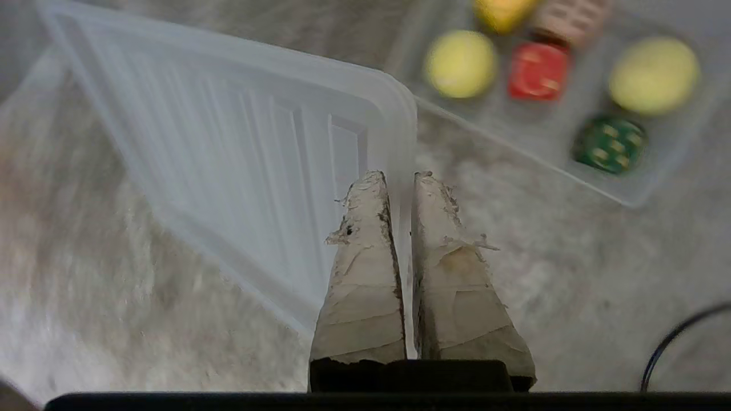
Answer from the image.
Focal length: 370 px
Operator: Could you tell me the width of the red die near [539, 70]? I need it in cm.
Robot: 5.2 cm
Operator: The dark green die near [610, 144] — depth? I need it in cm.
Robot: 36.8 cm
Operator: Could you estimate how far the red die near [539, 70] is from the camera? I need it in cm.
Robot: 37.0 cm
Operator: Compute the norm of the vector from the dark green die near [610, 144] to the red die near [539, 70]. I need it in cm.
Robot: 10.3 cm
